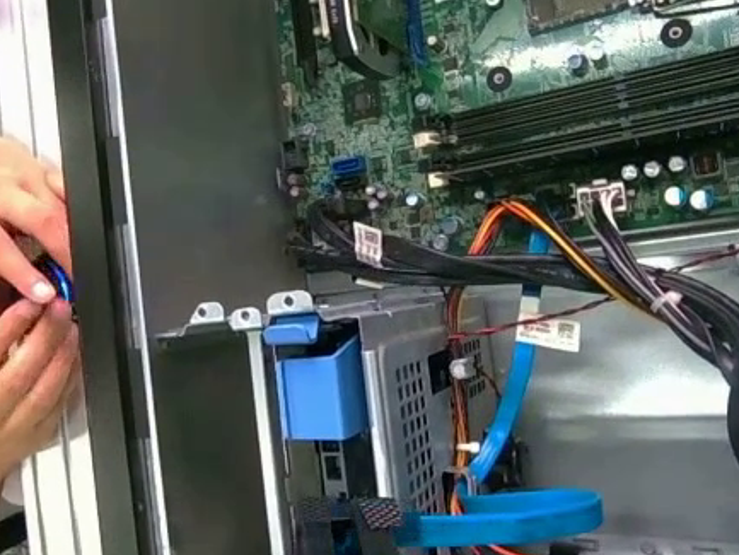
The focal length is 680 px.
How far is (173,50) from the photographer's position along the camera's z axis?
27.7cm

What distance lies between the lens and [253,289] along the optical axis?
1.058 ft

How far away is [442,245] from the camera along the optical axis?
0.341 metres

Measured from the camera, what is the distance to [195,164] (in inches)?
11.19

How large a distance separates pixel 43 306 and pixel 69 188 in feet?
0.737

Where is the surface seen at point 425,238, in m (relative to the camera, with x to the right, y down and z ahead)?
(0.028, -0.020, 0.346)

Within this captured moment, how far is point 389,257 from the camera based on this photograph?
0.926 ft

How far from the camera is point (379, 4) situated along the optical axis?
0.306 metres

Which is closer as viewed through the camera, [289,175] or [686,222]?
[686,222]

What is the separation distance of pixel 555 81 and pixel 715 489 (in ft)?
0.640

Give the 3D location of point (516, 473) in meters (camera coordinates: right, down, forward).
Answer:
(0.064, 0.087, 0.308)

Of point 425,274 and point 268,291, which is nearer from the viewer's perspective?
point 425,274

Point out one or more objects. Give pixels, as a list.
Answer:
- blue ribbon cable (507, 516)

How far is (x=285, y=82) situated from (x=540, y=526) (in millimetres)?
277

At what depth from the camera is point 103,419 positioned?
233 millimetres

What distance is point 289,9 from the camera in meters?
0.377

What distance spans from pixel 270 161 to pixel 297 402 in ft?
0.575

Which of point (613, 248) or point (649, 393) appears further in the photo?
point (649, 393)
